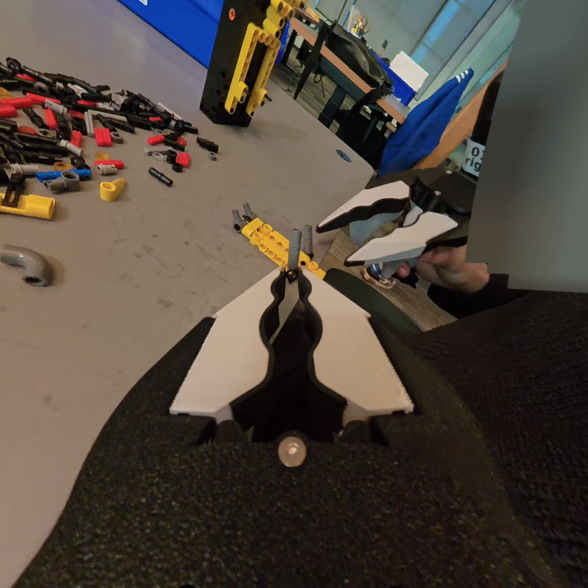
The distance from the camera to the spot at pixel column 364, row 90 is 49.0 inches.
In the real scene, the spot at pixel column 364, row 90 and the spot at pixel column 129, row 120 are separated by 57.5 inches, point to point.
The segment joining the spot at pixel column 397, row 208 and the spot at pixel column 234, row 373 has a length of 8.8 inches.
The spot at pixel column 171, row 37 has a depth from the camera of 13.0 inches.
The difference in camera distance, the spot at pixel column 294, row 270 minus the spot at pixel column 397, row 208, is -3.3 inches.
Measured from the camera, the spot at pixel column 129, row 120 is 7.6 inches away.
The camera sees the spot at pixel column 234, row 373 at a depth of 2.9 inches.
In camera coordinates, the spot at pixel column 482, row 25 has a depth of 177.1 inches.
